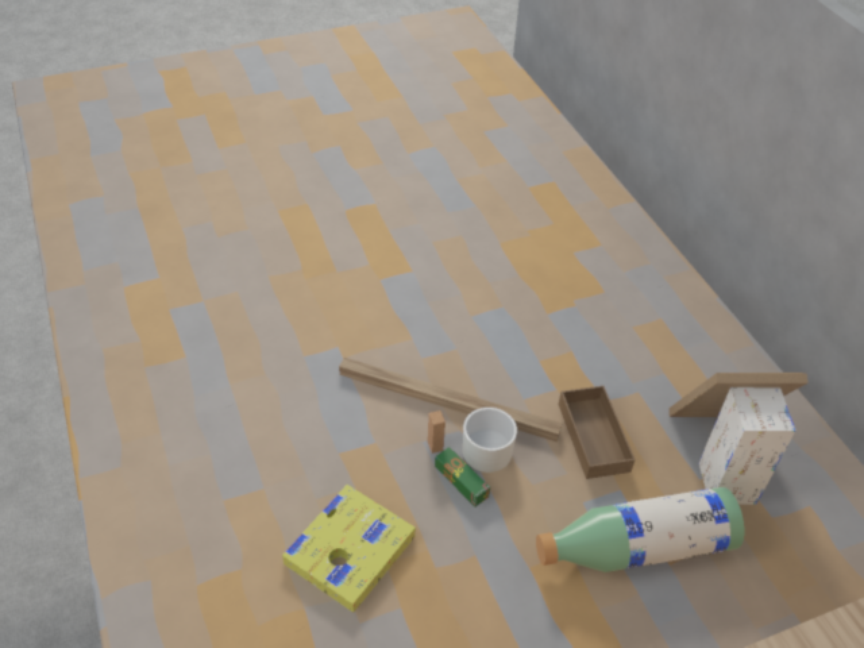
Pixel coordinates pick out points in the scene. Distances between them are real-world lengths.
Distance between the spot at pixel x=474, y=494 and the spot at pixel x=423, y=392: 15.0 centimeters
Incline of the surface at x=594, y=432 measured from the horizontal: 0°
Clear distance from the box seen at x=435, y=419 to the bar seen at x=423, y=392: 4.5 centimeters
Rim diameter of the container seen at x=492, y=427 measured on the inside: 5.3 centimeters
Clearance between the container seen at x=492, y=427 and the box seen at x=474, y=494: 1.1 centimeters
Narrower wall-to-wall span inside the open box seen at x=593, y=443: 4.8 centimeters
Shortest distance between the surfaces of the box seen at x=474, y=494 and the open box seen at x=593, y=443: 10.9 centimeters
